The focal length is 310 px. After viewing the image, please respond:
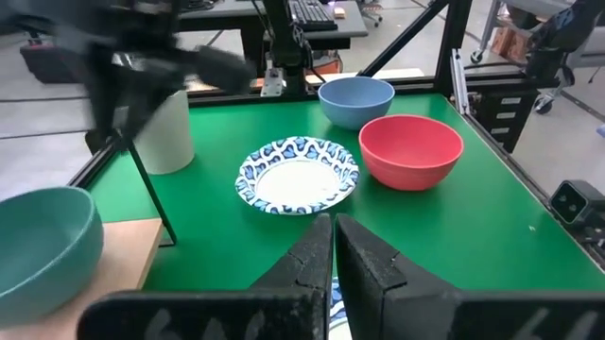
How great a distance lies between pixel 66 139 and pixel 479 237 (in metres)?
3.175

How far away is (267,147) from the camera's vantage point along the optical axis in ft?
1.688

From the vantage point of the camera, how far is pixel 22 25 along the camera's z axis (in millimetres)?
216

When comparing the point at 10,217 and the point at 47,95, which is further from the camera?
the point at 47,95

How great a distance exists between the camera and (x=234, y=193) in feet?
1.622

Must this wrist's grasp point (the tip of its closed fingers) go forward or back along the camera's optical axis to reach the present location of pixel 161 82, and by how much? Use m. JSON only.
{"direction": "forward", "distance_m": 0.114}

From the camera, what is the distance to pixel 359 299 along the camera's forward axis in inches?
2.89

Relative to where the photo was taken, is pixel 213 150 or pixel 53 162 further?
pixel 53 162

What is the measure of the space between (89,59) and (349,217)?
22.4 cm

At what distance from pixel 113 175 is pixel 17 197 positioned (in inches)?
8.99

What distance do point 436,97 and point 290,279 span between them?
2.542ft

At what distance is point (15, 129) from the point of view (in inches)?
109.31

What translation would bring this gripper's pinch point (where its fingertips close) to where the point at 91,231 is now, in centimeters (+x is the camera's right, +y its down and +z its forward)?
(-21.2, 3.6, 17.6)

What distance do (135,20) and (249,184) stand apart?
285mm

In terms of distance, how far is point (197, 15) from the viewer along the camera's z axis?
1.065 meters

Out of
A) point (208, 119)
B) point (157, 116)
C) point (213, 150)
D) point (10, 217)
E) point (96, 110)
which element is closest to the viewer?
point (96, 110)

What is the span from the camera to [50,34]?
8.40 inches

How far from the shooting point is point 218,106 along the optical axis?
76.2 cm

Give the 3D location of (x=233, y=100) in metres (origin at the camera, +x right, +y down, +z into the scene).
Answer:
(-0.179, -0.183, 0.767)

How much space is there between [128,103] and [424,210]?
0.384 meters

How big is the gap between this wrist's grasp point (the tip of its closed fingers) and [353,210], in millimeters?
342

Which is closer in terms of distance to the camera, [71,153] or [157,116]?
[157,116]

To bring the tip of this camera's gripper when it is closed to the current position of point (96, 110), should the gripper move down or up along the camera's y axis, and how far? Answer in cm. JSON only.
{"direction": "up", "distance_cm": 6.8}

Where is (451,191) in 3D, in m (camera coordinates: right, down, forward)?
(0.223, 0.027, 0.466)

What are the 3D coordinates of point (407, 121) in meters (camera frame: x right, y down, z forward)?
(0.174, -0.089, 0.518)

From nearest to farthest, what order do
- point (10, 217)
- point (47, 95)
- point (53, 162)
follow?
1. point (10, 217)
2. point (53, 162)
3. point (47, 95)

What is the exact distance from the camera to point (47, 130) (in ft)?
8.945
